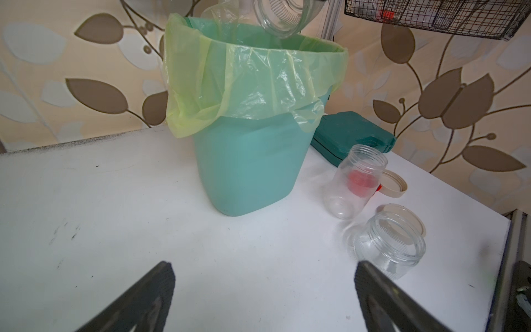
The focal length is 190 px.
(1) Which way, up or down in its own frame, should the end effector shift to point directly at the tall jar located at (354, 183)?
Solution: down
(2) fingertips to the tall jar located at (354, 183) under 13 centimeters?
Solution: no
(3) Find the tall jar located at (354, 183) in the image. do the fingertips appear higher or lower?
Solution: lower
